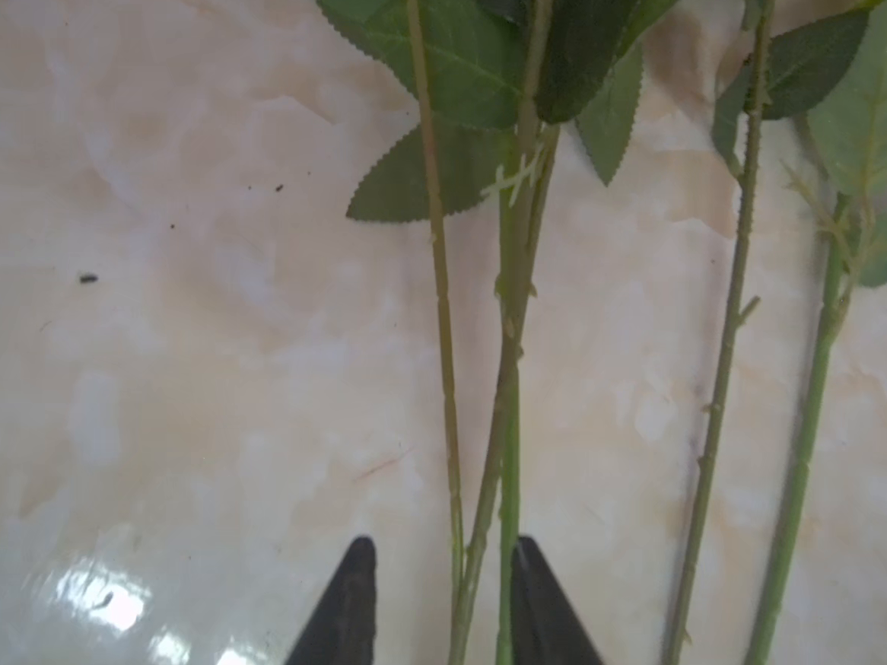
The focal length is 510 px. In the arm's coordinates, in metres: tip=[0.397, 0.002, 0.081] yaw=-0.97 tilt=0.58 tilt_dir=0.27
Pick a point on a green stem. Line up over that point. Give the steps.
Green stem: at (674, 638)
Where the gripper would land: (388, 465)
Gap right in the image: about 0.099 m
Gap up in the image: about -0.061 m
Image right, in the arm's axes = (cos(yaw), sin(yaw)) = (cos(-0.97), sin(-0.97)) = (0.565, -0.825)
Image up, in the arm's axes = (-sin(yaw), cos(yaw)) = (0.825, 0.565)
Move = gap right * image right + gap up * image up = 0.099 * (0.565, -0.825) + (-0.061) * (0.825, 0.565) = (0.006, -0.116) m
New position = tip + move = (0.397, 0.002) + (0.006, -0.116) = (0.403, -0.114) m
Length of the move = sqrt(0.006^2 + (-0.116)^2) = 0.116 m
Already lined up (within 0.02 m)? 0.116 >= 0.02, so no
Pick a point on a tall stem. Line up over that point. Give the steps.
Tall stem: at (537, 147)
Where the gripper would land: (388, 465)
Gap right in the image: about 0.035 m
Gap up in the image: about 0.086 m
Image right, in the arm's axes = (cos(yaw), sin(yaw)) = (cos(-0.97), sin(-0.97)) = (0.565, -0.825)
Image up, in the arm's axes = (-sin(yaw), cos(yaw)) = (0.825, 0.565)
Move = gap right * image right + gap up * image up = 0.035 * (0.565, -0.825) + 0.086 * (0.825, 0.565) = (0.091, 0.020) m
New position = tip + move = (0.397, 0.002) + (0.091, 0.020) = (0.488, 0.022) m
Length of the move = sqrt(0.091^2 + 0.020^2) = 0.093 m
Already lined up (within 0.02 m)? 0.093 >= 0.02, so no
